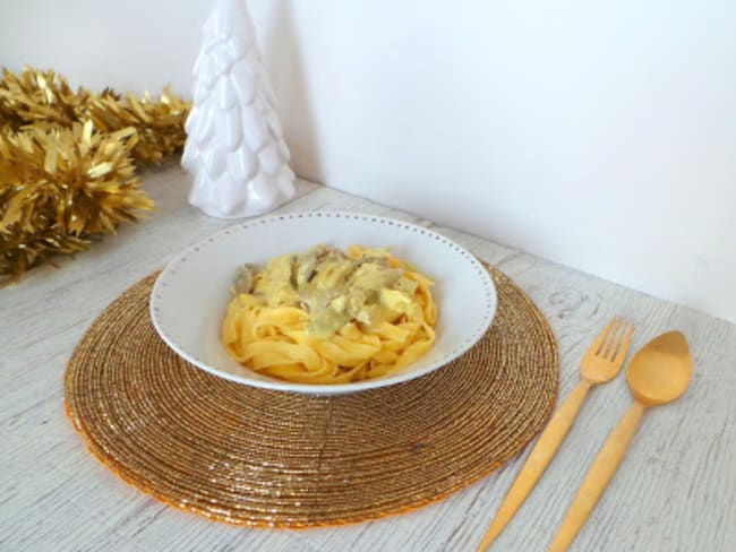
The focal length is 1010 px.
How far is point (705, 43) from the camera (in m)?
0.73
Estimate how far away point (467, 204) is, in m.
0.92
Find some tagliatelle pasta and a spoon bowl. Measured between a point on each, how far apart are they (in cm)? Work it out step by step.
Tagliatelle pasta: pixel (331, 316), depth ≈ 68.8 cm
Spoon bowl: pixel (660, 370), depth ≈ 71.7 cm
Offset across the image ≈ 23.6 cm
Depth offset = 71.7 - 68.8 = 2.9 cm
Straight-line distance = sqrt(offset across the image^2 + depth offset^2) = sqrt(23.6^2 + 2.9^2) = 23.8 cm
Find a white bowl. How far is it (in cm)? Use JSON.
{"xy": [276, 235], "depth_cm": 80.1}
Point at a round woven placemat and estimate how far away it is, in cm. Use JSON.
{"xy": [299, 431], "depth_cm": 66.1}
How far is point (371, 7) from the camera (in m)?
0.90
